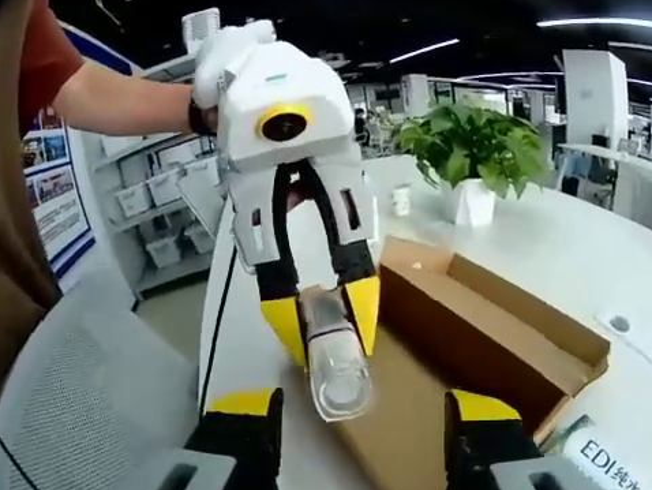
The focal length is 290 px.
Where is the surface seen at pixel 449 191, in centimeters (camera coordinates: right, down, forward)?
(30.0, -13.4, 65.3)

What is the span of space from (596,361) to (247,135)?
0.405 m

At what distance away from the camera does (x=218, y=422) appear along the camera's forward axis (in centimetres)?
7.8

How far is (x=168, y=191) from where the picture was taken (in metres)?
2.039

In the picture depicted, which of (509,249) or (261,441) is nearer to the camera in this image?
(261,441)

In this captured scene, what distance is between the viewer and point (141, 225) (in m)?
2.408

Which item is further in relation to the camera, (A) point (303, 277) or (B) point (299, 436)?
(A) point (303, 277)

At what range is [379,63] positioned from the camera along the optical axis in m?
5.230

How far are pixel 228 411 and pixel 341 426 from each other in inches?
8.65

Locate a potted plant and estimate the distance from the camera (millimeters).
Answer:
(478, 149), 542 millimeters

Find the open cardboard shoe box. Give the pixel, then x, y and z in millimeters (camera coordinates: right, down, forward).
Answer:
[491,330], at (168, 88, 250)

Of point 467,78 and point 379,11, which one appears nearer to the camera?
point 379,11

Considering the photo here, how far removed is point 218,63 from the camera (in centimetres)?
11.8

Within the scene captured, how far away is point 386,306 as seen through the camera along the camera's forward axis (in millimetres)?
393

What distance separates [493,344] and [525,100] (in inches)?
256.12

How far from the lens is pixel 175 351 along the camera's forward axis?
1.195ft

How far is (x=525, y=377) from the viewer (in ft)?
0.608

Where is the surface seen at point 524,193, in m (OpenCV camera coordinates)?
(0.698, -0.196, 0.838)

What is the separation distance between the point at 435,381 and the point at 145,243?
2.858m
